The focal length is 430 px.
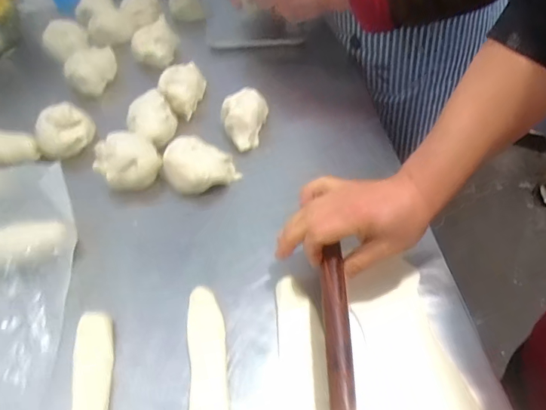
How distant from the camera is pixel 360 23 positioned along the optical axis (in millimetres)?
712

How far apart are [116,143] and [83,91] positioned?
19.3cm

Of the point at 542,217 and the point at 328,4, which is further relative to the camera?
the point at 542,217

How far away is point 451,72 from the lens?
73.4 centimetres

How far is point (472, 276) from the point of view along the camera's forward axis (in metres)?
1.352

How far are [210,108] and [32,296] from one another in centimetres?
36.1

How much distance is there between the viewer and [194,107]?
65.9 cm

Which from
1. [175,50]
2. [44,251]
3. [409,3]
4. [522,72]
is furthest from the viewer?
[175,50]

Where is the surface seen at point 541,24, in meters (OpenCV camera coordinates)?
(0.210, -0.141, 0.331)

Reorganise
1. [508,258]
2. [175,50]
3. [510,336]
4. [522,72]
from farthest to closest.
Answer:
[508,258]
[510,336]
[175,50]
[522,72]

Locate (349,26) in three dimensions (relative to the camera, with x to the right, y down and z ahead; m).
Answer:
(0.130, -0.298, 0.738)

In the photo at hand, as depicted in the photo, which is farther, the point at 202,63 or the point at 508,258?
the point at 508,258

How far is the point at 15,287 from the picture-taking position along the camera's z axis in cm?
46.2

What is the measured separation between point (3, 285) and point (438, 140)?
452 millimetres

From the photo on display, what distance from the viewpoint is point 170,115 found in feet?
2.022

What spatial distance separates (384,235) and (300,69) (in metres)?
0.496

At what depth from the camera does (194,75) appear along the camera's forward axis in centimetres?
66.7

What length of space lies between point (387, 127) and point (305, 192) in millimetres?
469

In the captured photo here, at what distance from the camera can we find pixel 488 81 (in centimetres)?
34.7

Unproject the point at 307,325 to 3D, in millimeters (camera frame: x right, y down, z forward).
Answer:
(34, 119, 422)

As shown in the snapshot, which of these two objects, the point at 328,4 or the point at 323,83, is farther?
the point at 323,83

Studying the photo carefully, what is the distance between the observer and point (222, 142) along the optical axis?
0.711 m
